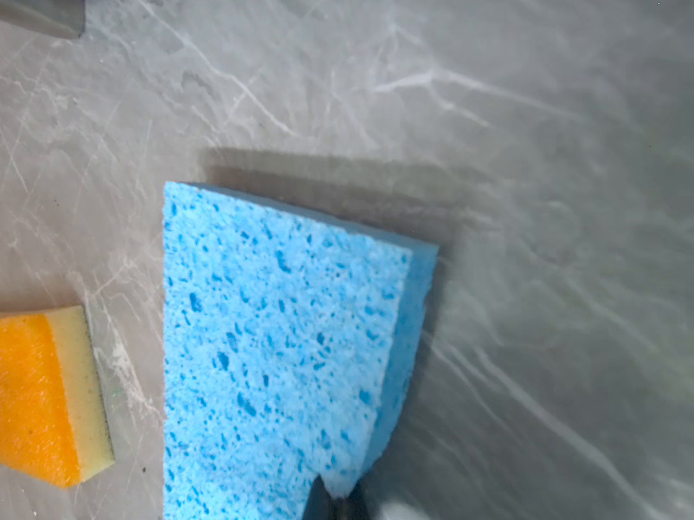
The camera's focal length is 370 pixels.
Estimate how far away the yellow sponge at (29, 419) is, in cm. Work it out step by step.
Actual span ≈ 7.0 cm
Edges: (8, 314), (41, 479)
Span in pixels = √((41 − 8)² + (479 − 314)²) = 168 px
Depth = focal length × actual span / span in pixels = 370 × 7.0 / 168 = 15.4 cm
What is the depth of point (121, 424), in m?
0.16
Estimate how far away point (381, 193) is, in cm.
9.0
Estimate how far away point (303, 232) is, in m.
0.08
